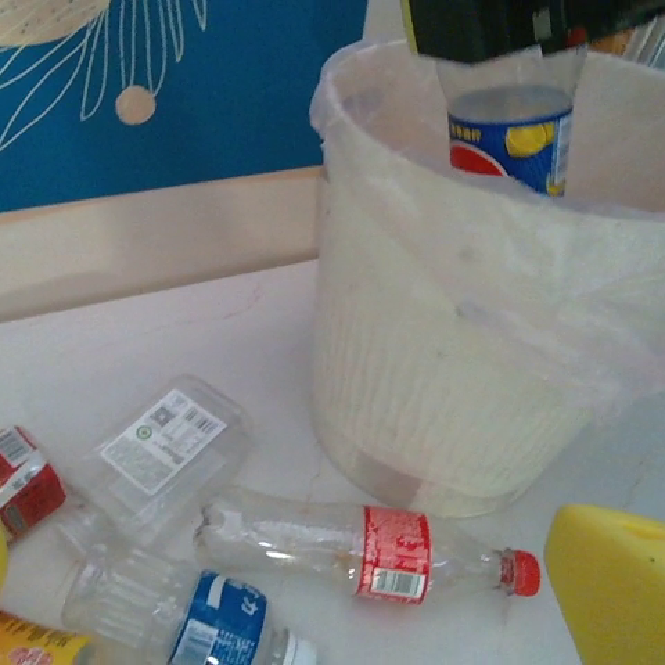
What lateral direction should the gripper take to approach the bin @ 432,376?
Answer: Right.
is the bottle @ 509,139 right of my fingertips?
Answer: Yes.
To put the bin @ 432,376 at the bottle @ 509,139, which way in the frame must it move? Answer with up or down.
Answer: Up.
